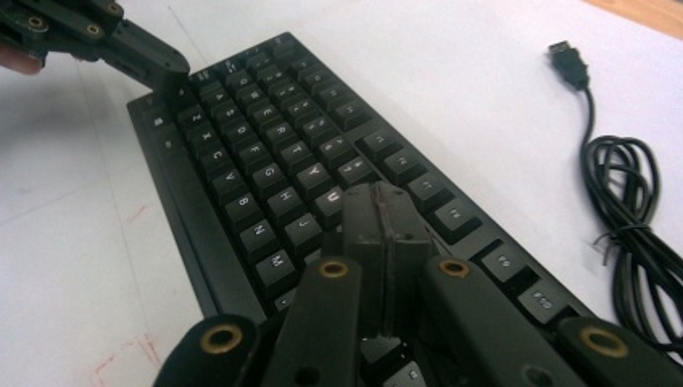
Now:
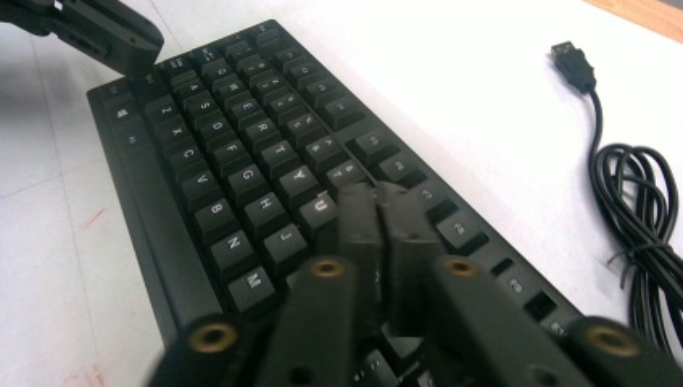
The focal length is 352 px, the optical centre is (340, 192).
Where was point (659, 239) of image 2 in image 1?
[640, 221]
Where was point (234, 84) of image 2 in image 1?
[255, 92]
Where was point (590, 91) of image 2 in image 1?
[584, 87]
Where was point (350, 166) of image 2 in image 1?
[358, 162]
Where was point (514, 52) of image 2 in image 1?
[513, 53]
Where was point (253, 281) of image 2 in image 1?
[276, 261]
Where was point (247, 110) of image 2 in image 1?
[267, 115]
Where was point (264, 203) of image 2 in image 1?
[284, 196]
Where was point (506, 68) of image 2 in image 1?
[505, 68]
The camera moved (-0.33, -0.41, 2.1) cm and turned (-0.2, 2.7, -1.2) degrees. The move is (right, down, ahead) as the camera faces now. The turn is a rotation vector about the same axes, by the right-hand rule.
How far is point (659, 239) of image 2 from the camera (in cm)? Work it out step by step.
Match in image 1: (640, 221)
Lens distortion: small
Corrected for the turn = (640, 221) rotated by (0.2, -2.7, 1.2) degrees = (612, 225)
Disparity in x = 612 - 659 = -47 px
Pixels from centre = 612 - 340 = 272 px
Depth = (focal length · move right - pixels from centre · move ahead) / disparity = (352 · (-0.33) - 272 · 2.1) / (-47) = (-116.16 - 571.2) / (-47) = -687.36 / (-47) = 14.6 cm
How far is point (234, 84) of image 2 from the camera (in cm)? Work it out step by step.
Match in image 1: (255, 92)
Lens distortion: small
Corrected for the turn = (255, 92) rotated by (0.2, -2.7, 1.2) degrees = (239, 87)
Disparity in x = 239 - 234 = 5 px, too small to triangulate
Estimated depth ≈ 19.5 cm
